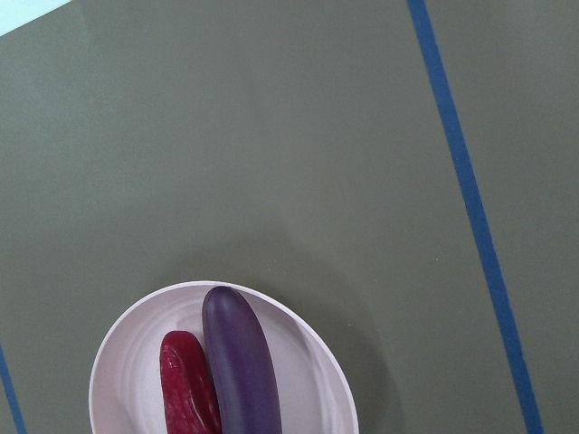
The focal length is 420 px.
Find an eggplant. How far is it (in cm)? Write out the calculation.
Location: (236, 344)
Edges: (211, 367), (270, 355)
Span in the image = sqrt((270 - 211)^2 + (367 - 355)^2) = 60 px
Real span: about 3.8 cm
Depth = focal length * real span / span in the image = 420 * 3.8 / 60 = 26.6 cm
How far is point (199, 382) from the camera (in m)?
0.294
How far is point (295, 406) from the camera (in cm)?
30.1
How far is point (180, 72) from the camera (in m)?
0.309
